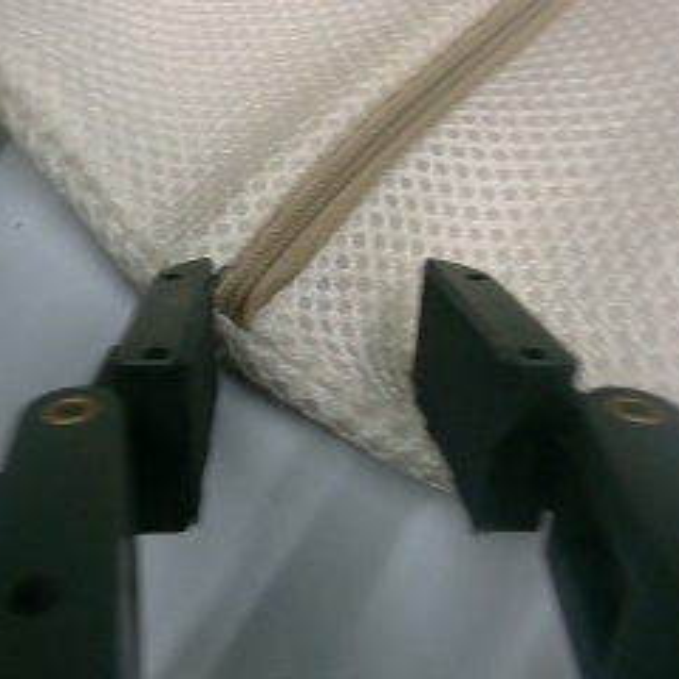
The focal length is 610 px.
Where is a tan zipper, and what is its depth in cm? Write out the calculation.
Position in the image: (360, 157)
Edges: (360, 121), (398, 159)
Apparent size = √((398 − 360)² + (159 − 121)²) = 54 px
Real size ≈ 1.0 cm
Distance from the camera = focal length × real size / apparent size = 610 × 1.0 / 54 = 11.3 cm
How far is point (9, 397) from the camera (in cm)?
10.6
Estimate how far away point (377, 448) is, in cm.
9.6
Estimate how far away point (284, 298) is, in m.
0.101
